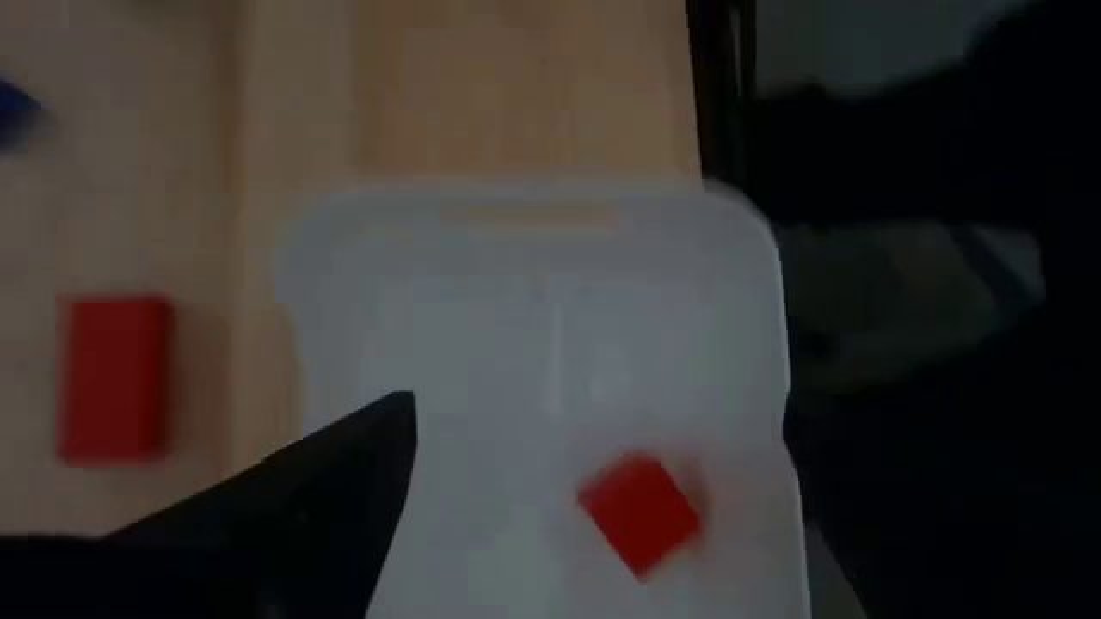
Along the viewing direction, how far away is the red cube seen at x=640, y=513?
about 22.0 cm

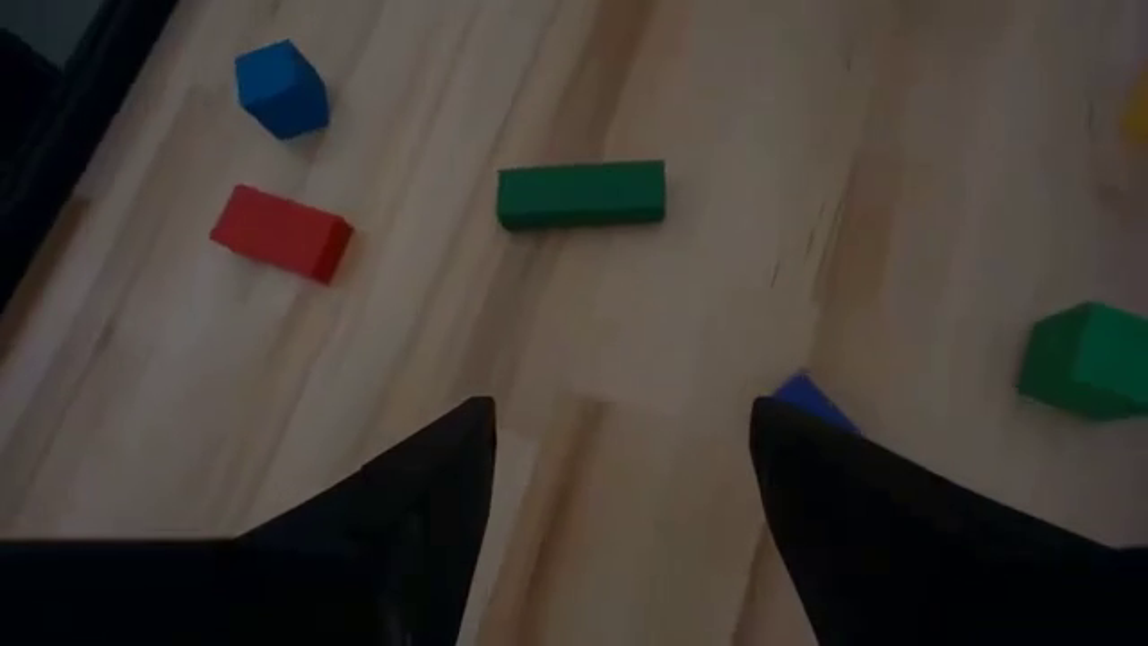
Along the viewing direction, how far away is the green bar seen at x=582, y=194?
about 25.0 cm

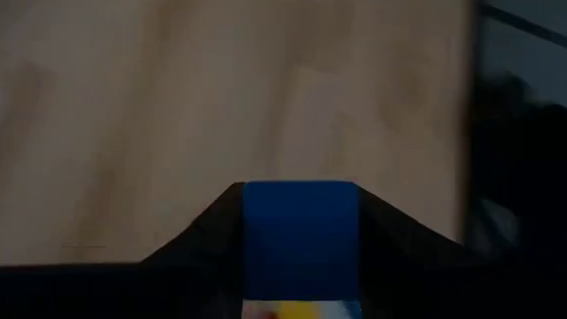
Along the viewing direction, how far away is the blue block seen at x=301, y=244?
about 7.7 cm

